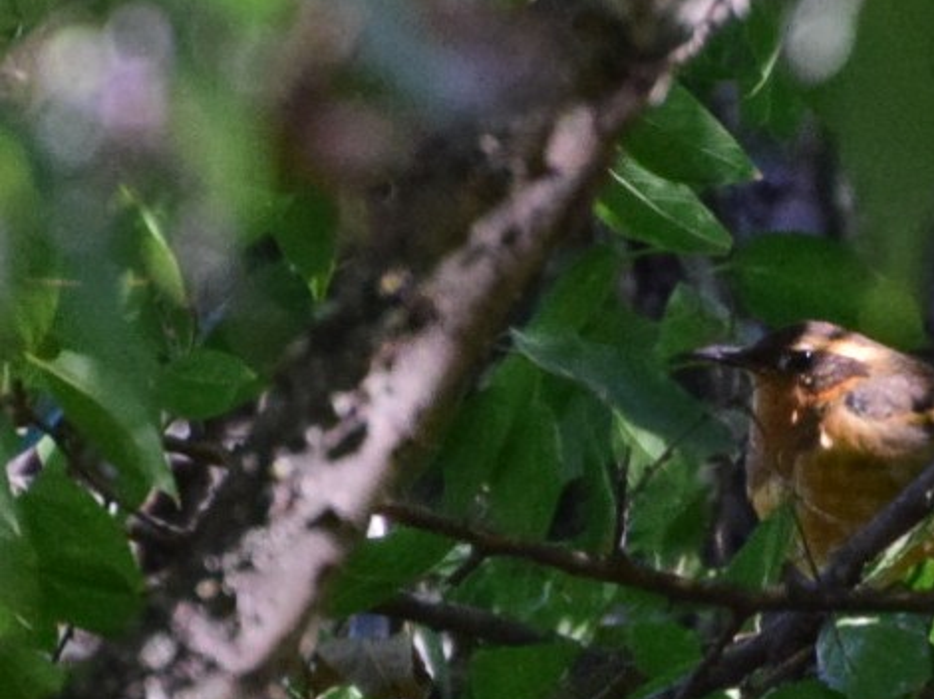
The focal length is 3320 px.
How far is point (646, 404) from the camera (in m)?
1.375
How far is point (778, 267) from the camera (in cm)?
164.3
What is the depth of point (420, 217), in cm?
105.7
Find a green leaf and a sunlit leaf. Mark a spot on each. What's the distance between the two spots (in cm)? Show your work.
Green leaf: at (903, 112), depth: about 89.5 cm
Sunlit leaf: at (80, 557), depth: about 131.3 cm
Gap in the image plane: about 33.9 cm
Depth gap = 131.3 - 89.5 = 41.8 cm
Distance = sqrt(gap in the image plane^2 + depth gap^2) = sqrt(33.9^2 + 41.8^2) = 53.8 cm
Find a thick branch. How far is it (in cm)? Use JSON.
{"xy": [841, 600], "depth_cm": 136.0}
